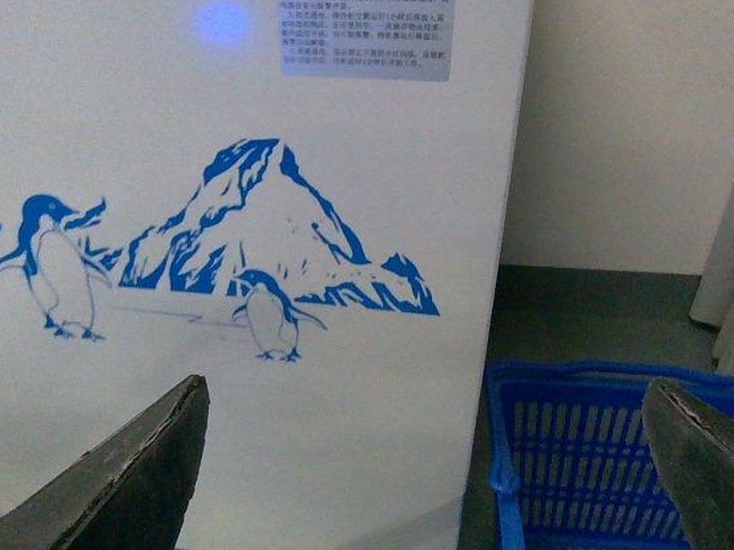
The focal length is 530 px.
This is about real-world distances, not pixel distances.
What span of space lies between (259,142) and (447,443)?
0.29 metres

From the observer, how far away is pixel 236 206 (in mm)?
363

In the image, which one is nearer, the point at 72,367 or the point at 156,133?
the point at 156,133

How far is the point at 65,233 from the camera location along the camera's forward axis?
1.292 feet

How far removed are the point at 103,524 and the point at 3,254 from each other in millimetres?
424

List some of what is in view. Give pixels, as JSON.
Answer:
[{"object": "blue plastic basket", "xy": [644, 485]}]

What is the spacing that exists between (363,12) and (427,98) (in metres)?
0.06

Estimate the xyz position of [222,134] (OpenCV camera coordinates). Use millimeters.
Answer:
(-92, -90, 339)

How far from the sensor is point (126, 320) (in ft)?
1.40

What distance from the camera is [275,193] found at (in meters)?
0.35

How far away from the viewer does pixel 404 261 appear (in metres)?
0.37

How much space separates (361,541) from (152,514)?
51.1 centimetres

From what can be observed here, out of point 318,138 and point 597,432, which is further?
point 597,432

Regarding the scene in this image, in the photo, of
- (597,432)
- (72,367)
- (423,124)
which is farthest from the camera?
(597,432)

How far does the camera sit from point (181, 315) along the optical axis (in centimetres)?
41.5

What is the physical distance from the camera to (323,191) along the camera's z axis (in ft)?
1.14

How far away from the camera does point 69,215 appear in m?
0.39

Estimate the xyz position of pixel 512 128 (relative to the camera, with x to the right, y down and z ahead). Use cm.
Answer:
(8.7, -8.8, 31.4)
